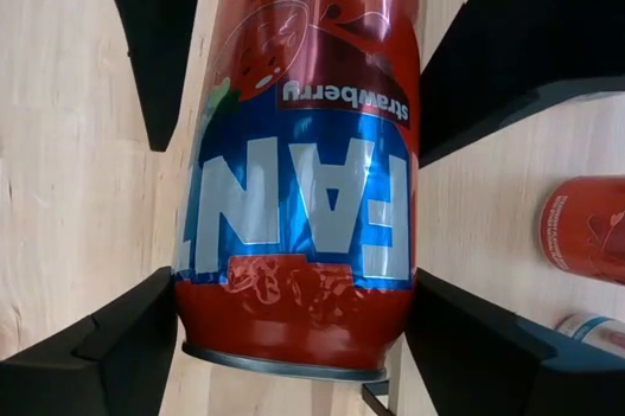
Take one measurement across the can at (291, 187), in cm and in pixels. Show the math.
Real size ≈ 5.6 cm
Opposite edges: (190, 184), (414, 191)
Size in pixels = √((414 - 190)² + (191 - 184)²) = 224 px
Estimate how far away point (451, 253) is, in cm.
24.9
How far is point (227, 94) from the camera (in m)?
0.097
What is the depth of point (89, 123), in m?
0.241
